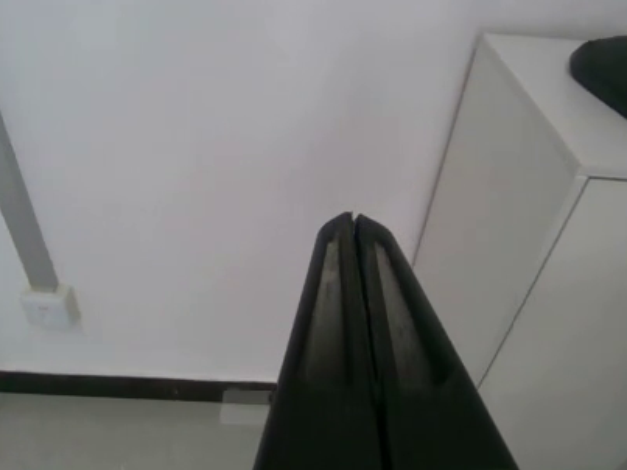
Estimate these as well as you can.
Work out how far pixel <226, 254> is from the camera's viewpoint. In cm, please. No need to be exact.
Roughly 87 centimetres from the viewpoint.
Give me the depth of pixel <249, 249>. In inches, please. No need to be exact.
It's roughly 34 inches from the lens.
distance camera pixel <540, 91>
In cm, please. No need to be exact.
50 centimetres.
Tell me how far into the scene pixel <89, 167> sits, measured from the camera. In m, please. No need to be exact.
That's 0.76 metres.
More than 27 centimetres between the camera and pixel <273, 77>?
yes
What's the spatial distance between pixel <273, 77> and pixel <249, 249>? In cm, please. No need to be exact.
roughly 30 centimetres
